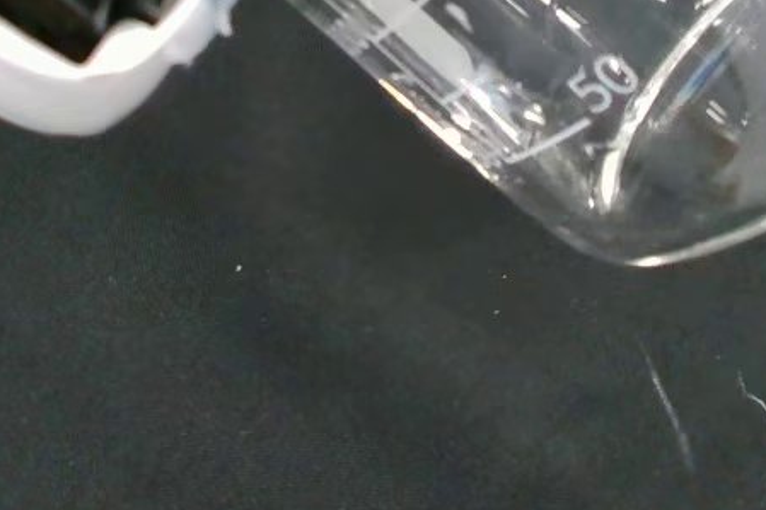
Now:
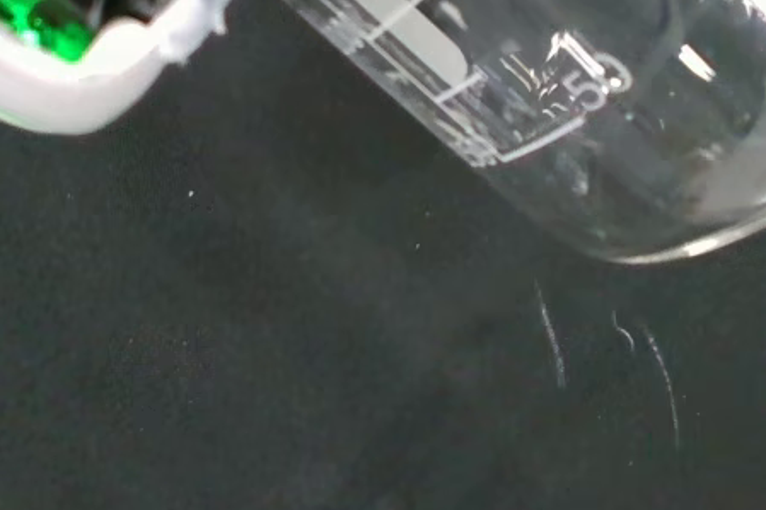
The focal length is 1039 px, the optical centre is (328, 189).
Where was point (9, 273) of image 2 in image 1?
[51, 365]
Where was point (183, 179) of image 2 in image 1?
[230, 254]
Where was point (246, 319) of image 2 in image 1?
[310, 403]
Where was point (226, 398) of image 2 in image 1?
[294, 494]
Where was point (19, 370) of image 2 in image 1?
[66, 471]
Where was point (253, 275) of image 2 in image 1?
[314, 353]
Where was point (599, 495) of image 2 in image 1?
out of view
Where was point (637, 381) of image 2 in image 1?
out of view
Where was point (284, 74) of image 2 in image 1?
[330, 136]
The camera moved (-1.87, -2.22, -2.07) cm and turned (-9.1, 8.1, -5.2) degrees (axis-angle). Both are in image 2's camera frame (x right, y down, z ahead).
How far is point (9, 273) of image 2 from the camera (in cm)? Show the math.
Match in image 1: (51, 365)
Lens distortion: small
With the camera's turn undone = (51, 365) rotated by (9.1, -8.1, 5.2) degrees = (-117, 169)
Parallax in x = -117 - 9 = -126 px
Pixels from centre = -117 - 328 = -445 px
Depth = (focal length * move right - pixels from centre * move ahead) / parallax = (1039 * (-1.87) - (-445) * (-2.07)) / (-126) = (-1942.93 - 921.15) / (-126) = -2864.08 / (-126) = 22.7 cm
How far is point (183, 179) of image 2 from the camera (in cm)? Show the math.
Match in image 1: (230, 254)
Lens distortion: small
With the camera's turn undone = (230, 254) rotated by (9.1, -8.1, 5.2) degrees = (80, 72)
Parallax in y = 72 - 179 = -107 px
Pixels from centre = 72 - 189 = -117 px
Depth = (focal length * move down - pixels from centre * move ahead) / parallax = (1039 * (-2.22) - (-117) * (-2.07)) / (-107) = (-2306.58 - 242.19) / (-107) = -2548.77 / (-107) = 23.8 cm
